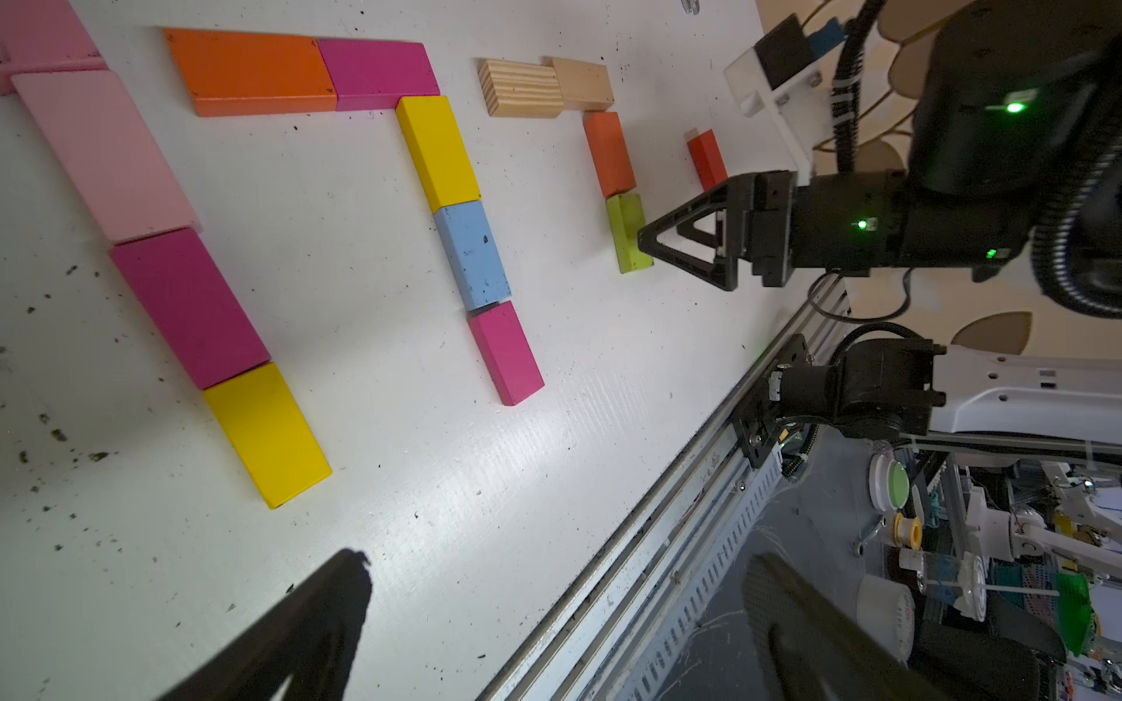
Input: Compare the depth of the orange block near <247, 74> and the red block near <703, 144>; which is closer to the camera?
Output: orange block
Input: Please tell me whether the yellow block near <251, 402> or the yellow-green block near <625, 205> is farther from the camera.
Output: yellow-green block
